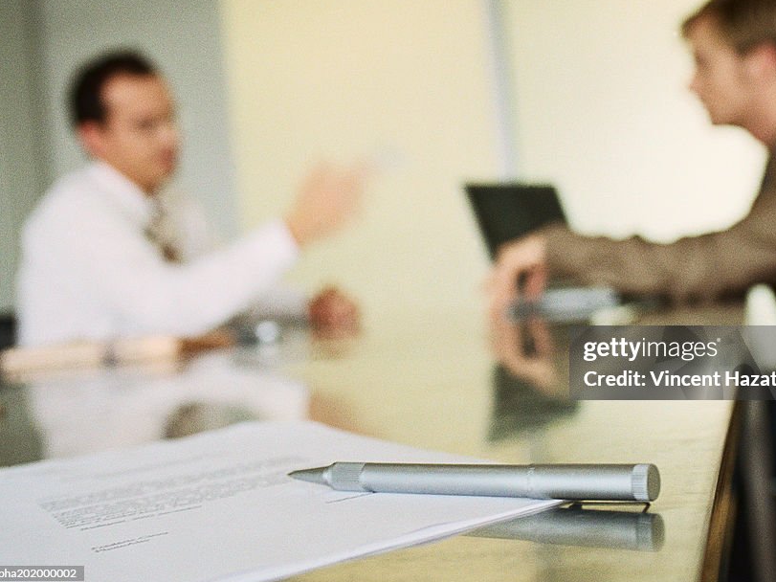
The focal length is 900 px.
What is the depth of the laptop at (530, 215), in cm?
173.4
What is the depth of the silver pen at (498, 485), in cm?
33.8
